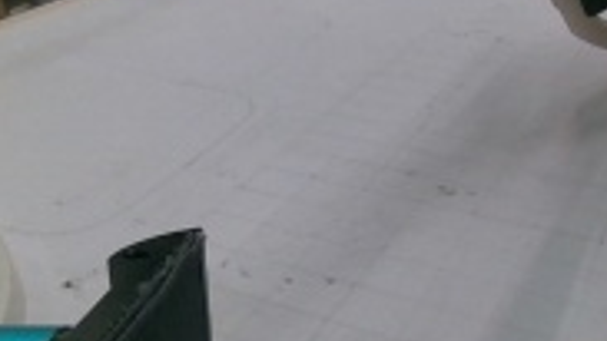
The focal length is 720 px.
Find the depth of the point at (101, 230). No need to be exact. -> about 0.28 m
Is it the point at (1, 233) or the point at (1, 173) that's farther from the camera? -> the point at (1, 173)
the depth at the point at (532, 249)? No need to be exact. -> about 0.25 m
